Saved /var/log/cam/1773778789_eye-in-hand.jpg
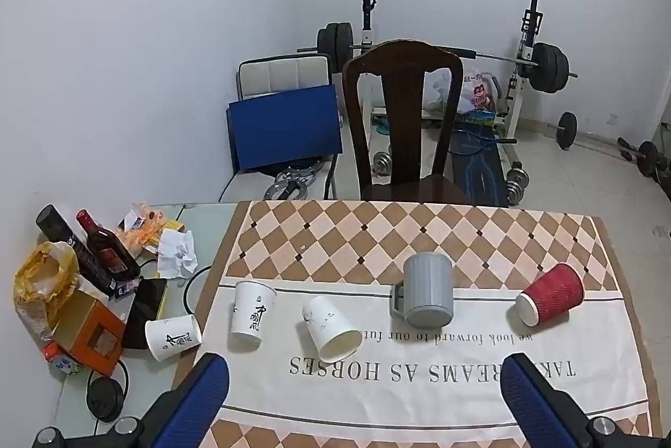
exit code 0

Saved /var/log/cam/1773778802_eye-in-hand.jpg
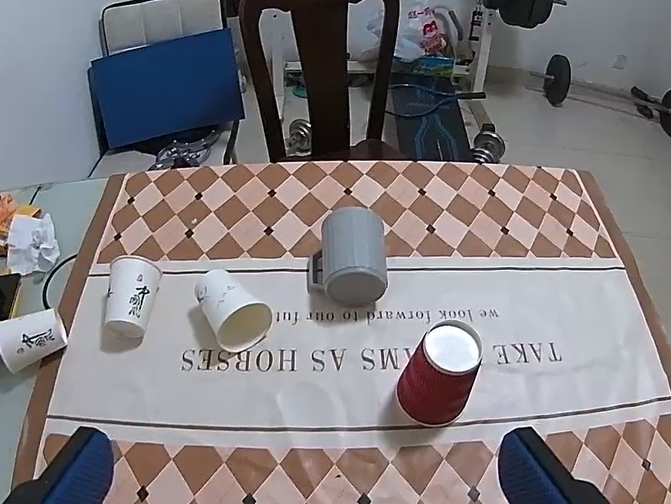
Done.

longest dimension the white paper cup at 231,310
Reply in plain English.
That's around 102 mm.
